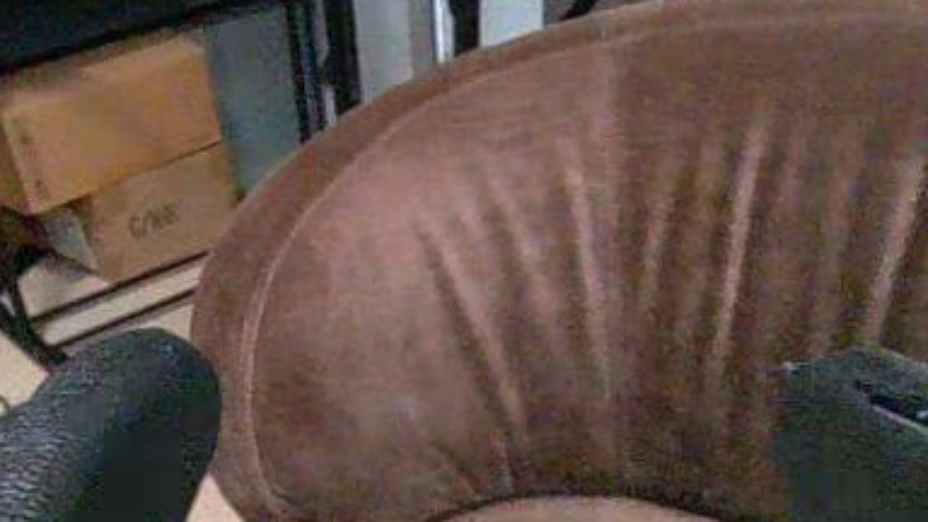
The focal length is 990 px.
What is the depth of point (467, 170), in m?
0.712
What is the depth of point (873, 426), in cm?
8.2
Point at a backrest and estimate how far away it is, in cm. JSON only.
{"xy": [540, 274], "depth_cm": 71.8}
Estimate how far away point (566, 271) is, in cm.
71.7
